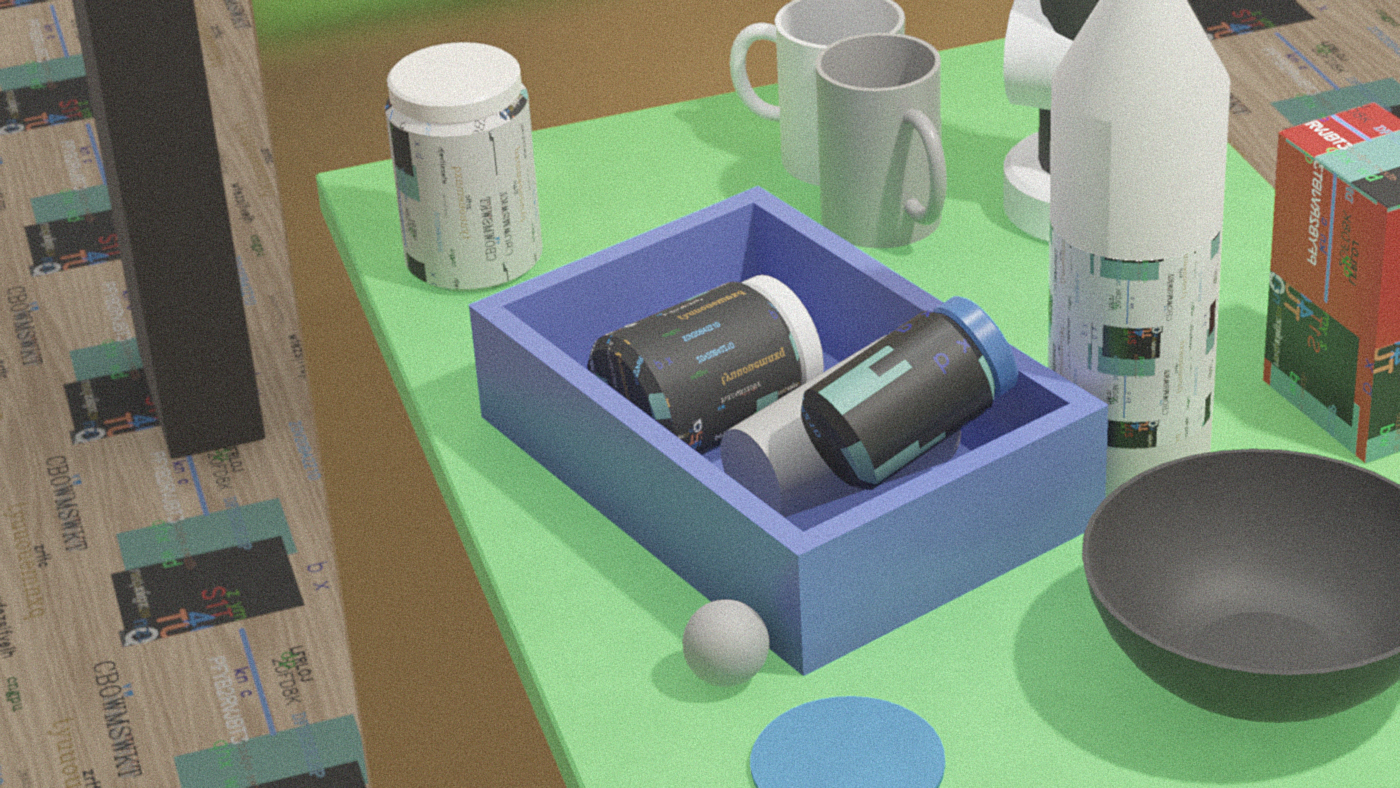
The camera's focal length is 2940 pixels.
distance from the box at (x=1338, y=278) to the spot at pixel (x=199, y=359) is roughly 6.4ft
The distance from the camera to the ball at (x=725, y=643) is 4.7ft.
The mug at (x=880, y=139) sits 5.7ft from the camera.
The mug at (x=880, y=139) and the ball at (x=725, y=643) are 1.4ft apart.
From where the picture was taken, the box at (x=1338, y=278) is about 5.1ft away.
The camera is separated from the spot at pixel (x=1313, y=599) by 4.8ft.
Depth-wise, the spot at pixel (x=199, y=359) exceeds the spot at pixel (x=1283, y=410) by 5.4ft.
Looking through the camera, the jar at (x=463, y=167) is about 5.6ft away.
